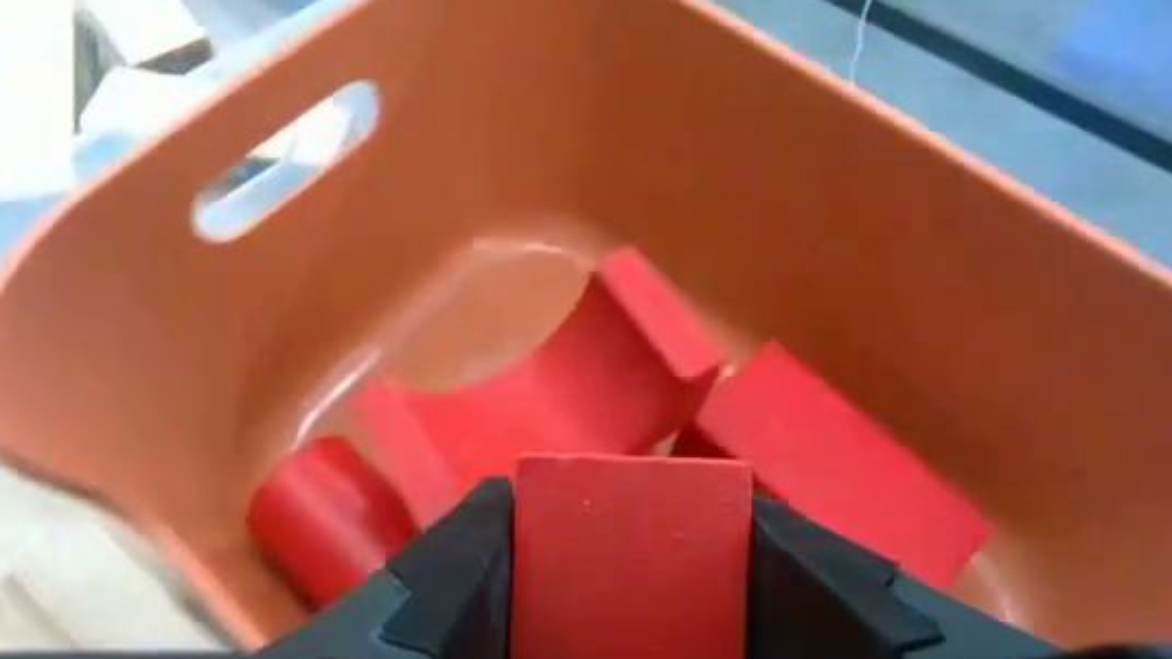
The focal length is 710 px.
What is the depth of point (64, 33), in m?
0.224
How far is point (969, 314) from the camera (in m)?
0.148
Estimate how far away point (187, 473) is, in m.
0.153
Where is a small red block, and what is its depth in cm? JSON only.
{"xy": [599, 395], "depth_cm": 14.0}
